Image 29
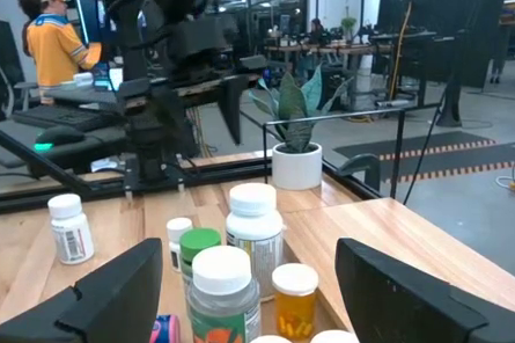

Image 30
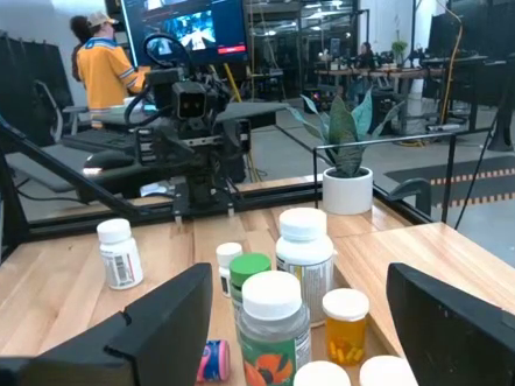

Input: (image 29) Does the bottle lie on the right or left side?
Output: left
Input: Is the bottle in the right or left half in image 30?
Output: left
